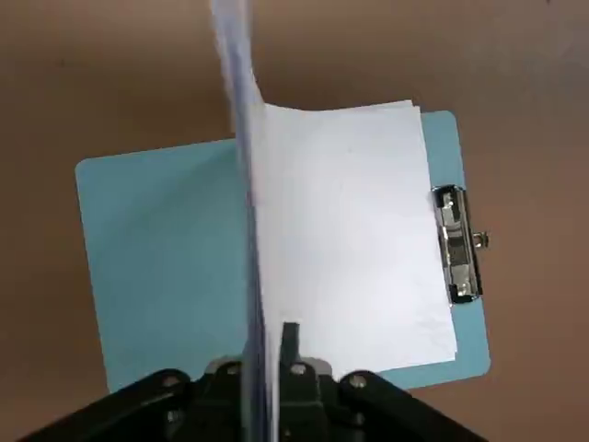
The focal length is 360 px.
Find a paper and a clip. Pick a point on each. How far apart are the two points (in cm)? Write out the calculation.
Paper: pixel (350, 229), depth ≈ 28.5 cm
Clip: pixel (456, 244), depth ≈ 29.0 cm
Difference in the image plane ≈ 8.8 cm
Depth difference = 29.0 - 28.5 = 0.5 cm
Straight-line distance = √(difference in the image plane² + depth difference²) = √(8.8² + 0.5²) = 8.8 cm
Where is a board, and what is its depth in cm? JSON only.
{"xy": [157, 248], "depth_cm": 27.8}
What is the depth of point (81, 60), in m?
0.276
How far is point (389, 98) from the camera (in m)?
0.291
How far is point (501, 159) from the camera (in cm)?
29.7
